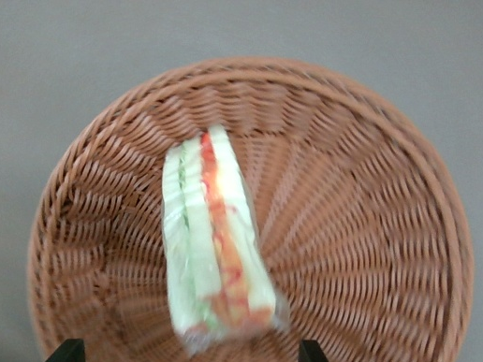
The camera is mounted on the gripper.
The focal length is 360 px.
> The sandwich width?
~1.9 inches
> Depth to the basket, please.
~10.7 inches
> What's the range from the camera to the sandwich?
~7.0 inches
